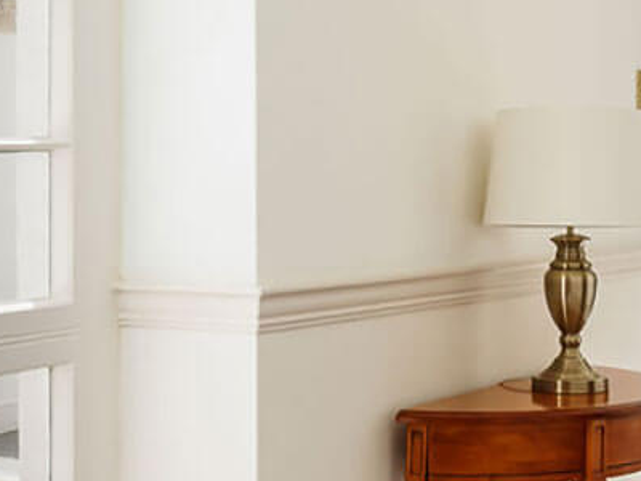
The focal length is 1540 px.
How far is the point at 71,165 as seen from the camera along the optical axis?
281 centimetres

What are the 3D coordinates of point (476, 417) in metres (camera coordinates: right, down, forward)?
(0.31, 0.35, 3.01)

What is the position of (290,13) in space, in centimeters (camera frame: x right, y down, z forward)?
(-5, -42, 283)

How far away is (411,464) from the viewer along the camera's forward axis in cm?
303

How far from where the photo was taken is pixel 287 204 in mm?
2825

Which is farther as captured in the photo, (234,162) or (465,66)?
(465,66)

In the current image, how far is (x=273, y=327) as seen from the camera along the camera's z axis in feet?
9.10

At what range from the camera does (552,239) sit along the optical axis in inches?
135

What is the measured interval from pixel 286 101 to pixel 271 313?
388mm

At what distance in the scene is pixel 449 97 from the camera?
10.9 ft

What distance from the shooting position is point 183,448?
283 cm

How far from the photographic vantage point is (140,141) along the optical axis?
114 inches

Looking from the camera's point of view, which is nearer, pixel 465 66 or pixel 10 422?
pixel 10 422

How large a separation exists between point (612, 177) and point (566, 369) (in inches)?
17.0

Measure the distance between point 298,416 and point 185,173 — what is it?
490 millimetres

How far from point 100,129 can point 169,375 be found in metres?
0.47

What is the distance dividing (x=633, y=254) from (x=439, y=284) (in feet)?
3.09

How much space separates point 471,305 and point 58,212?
1.02 metres

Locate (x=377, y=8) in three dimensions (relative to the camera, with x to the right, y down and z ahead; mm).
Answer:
(115, -462, 3068)

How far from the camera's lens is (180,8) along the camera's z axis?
282cm

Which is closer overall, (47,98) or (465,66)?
(47,98)
